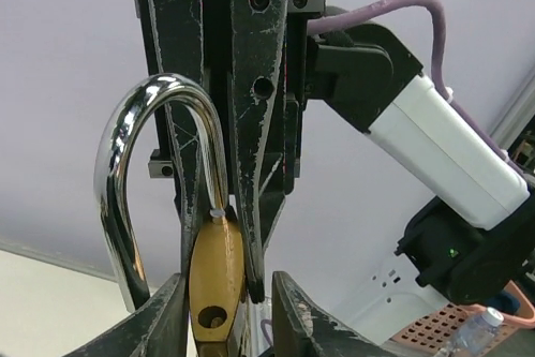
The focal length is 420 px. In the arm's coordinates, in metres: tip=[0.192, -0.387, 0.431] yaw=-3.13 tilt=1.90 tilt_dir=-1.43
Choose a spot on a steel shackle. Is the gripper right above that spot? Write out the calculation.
Steel shackle: at (163, 88)
Where the gripper would land: (229, 278)
Offset right in the image: about -0.039 m
Offset up in the image: about 0.000 m
Image right, in the arm's axes = (cos(yaw), sin(yaw)) = (cos(-3.13), sin(-3.13)) = (-1.000, -0.012)
Image up, in the arm's axes = (-sin(yaw), cos(yaw)) = (0.012, -1.000)
Move = offset right * image right + offset up * image up = -0.039 * (-1.000, -0.012) + 0.000 * (0.012, -1.000) = (0.039, 0.000) m
Goal = tip + move = (0.192, -0.387) + (0.039, 0.000) = (0.231, -0.387) m
Distance to move = sqrt(0.039^2 + 0.000^2) = 0.039 m
Lined up (within 0.02 m)? 0.039 >= 0.02, so no
